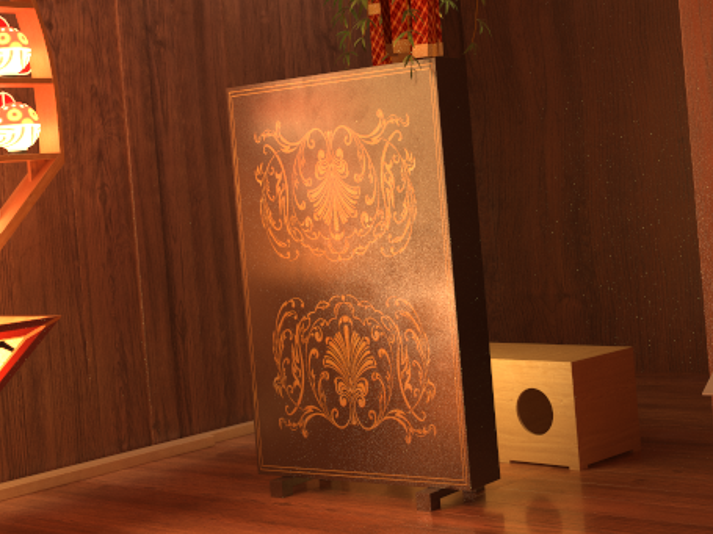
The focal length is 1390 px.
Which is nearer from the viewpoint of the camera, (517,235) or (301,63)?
(301,63)

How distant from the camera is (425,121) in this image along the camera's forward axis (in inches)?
150

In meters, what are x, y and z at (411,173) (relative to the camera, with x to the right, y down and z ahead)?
(0.15, -0.26, 3.87)

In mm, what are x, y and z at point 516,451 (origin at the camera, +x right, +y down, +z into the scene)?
(504, 579, 4374)

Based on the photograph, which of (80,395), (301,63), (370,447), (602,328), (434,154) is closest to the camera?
(434,154)

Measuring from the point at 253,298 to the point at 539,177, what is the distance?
92.9 inches

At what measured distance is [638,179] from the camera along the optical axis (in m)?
5.93

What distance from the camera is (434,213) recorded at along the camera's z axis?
3.83 m

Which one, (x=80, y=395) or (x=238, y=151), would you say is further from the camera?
(x=80, y=395)

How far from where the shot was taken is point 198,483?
4.56 meters

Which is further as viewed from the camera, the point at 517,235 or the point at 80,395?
the point at 517,235

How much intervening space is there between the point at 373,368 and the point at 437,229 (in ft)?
1.55

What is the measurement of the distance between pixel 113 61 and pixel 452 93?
1.68 meters

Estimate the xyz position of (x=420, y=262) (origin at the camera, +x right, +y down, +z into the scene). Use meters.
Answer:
(0.18, -0.01, 3.88)

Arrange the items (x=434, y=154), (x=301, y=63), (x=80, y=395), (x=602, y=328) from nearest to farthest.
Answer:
1. (x=434, y=154)
2. (x=80, y=395)
3. (x=301, y=63)
4. (x=602, y=328)

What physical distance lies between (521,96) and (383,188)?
2541 millimetres

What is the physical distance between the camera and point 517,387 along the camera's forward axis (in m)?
4.34

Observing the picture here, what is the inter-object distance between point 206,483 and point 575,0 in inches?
111

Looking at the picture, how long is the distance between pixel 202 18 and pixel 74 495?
190 cm

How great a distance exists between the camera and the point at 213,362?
211 inches

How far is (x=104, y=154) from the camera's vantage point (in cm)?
500

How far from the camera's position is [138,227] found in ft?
16.7

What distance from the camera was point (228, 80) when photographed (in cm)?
543
